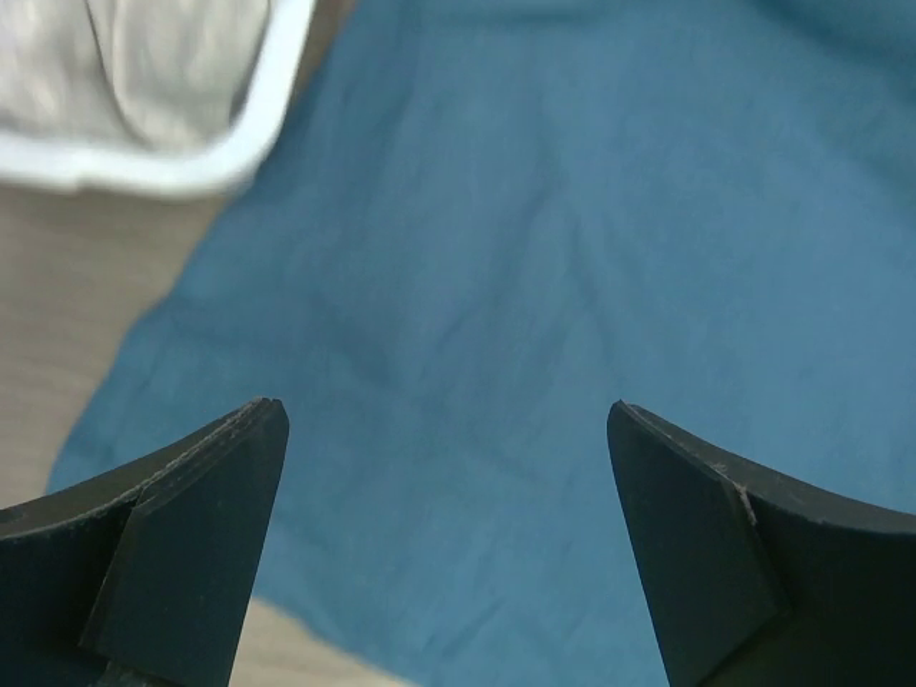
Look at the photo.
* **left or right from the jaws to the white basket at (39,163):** Left.
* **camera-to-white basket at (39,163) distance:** 0.18 m.
